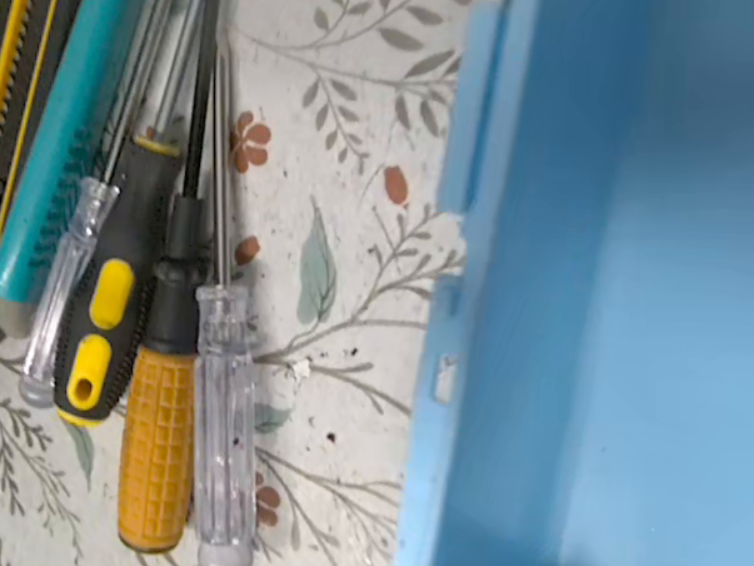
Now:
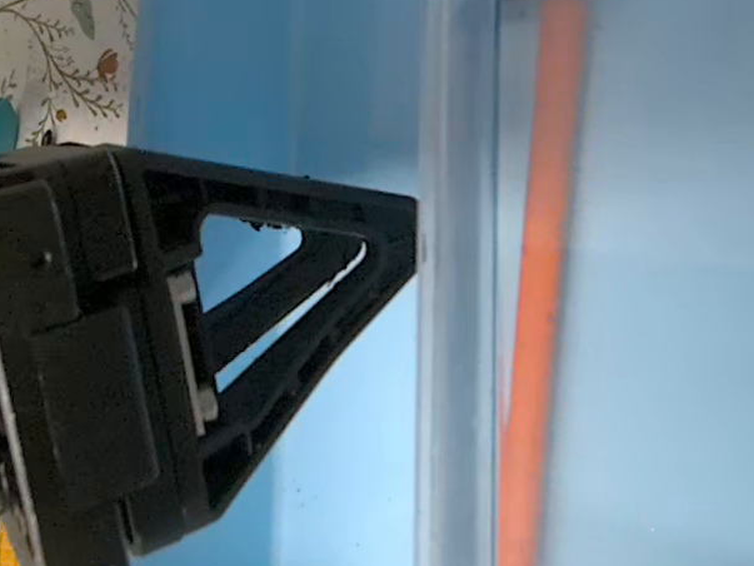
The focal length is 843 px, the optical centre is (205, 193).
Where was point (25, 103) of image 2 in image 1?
out of view
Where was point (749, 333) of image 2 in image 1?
out of view
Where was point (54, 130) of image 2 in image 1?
out of view
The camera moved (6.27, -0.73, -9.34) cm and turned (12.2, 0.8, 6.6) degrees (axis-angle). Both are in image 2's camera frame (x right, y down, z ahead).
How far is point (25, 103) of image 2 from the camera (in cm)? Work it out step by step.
In image 1: out of view, so can't triangulate
Estimated depth ≈ 36.9 cm
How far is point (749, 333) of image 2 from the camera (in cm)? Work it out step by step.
In image 1: out of view, so can't triangulate
Estimated depth ≈ 19.7 cm
